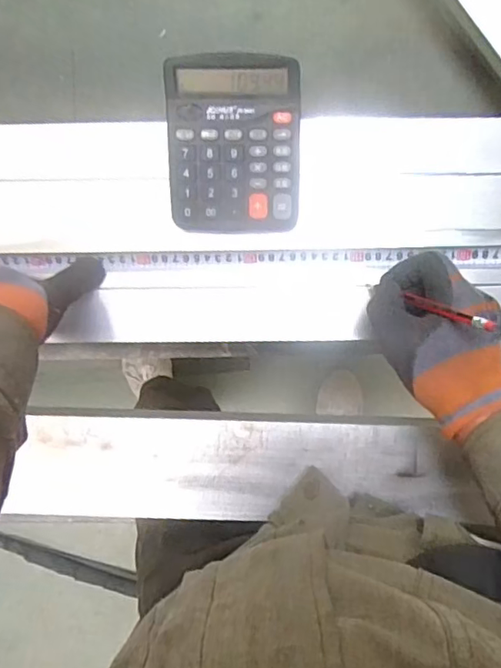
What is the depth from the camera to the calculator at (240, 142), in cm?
49.2
